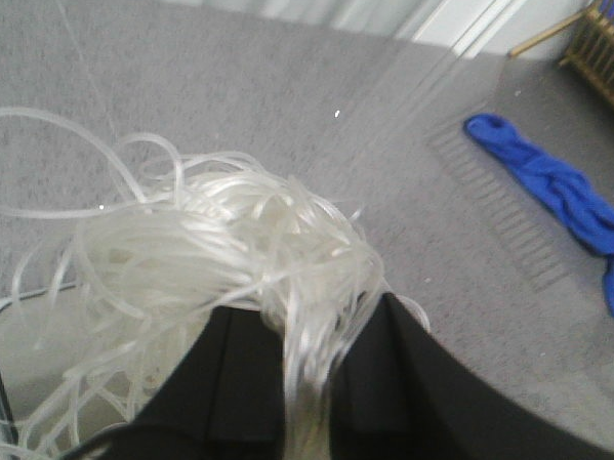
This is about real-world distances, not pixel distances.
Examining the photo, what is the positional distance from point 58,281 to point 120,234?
18.9 centimetres

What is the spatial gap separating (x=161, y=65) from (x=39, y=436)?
13.54 inches

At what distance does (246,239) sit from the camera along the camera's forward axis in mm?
114

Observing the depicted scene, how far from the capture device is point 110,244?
121 millimetres

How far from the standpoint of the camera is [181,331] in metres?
0.117

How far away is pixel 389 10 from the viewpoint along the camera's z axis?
737 millimetres

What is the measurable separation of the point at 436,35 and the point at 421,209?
0.414m

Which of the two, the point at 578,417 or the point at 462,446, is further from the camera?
the point at 578,417

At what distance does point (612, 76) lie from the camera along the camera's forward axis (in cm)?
106.4

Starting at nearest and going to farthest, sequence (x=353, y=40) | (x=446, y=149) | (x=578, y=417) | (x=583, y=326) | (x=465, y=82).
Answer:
(x=578, y=417), (x=583, y=326), (x=446, y=149), (x=353, y=40), (x=465, y=82)

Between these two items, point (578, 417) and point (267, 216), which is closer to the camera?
point (267, 216)

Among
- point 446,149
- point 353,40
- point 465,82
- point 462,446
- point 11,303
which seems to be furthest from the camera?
point 465,82

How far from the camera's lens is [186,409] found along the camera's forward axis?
76mm

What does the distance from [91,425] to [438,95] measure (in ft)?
2.199

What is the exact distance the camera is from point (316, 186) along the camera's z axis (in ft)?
1.610

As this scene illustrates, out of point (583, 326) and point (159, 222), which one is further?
point (583, 326)

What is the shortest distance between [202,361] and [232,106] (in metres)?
0.433

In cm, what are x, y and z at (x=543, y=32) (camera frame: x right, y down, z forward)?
(48.1, -40.2, 101.5)

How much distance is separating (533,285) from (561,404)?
0.144 m

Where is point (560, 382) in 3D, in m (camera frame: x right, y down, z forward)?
(0.256, 0.154, 0.518)

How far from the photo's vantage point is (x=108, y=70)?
43.2cm

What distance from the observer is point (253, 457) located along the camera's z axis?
0.075 metres

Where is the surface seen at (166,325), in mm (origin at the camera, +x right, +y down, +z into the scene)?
(-31, 21, 113)
